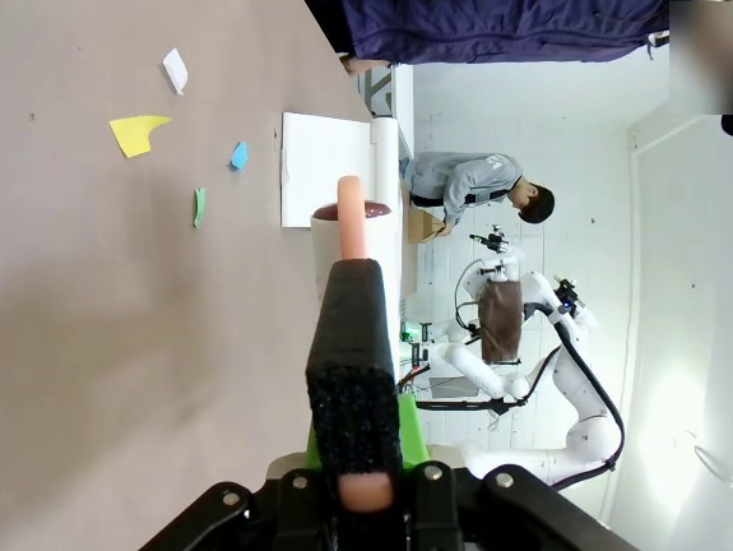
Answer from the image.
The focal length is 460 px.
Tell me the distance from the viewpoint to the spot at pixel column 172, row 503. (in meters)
0.219
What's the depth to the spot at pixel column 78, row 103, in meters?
0.156
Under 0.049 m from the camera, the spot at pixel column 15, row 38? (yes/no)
no
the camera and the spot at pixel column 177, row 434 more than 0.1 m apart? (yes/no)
yes
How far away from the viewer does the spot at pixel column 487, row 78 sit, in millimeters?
3603
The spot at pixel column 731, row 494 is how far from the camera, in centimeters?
184.7
